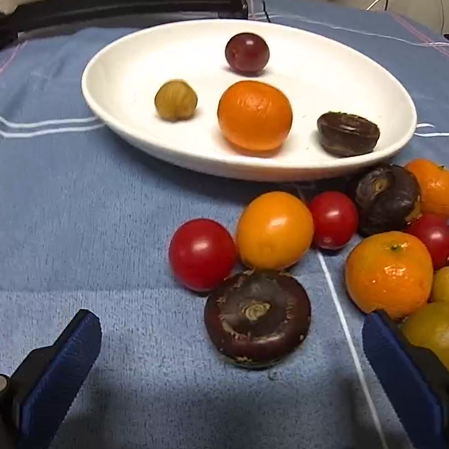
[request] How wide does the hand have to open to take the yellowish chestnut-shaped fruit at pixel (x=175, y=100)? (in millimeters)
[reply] 30
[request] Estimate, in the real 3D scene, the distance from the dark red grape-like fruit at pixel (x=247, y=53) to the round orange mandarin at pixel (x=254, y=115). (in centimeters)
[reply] 12
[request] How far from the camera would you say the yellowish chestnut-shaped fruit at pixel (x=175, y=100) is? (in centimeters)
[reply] 22
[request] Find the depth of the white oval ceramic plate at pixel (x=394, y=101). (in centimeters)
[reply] 24
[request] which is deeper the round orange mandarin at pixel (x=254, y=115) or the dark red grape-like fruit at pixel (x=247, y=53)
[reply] dark red grape-like fruit
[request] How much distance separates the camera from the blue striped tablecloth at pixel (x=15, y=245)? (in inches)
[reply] 6
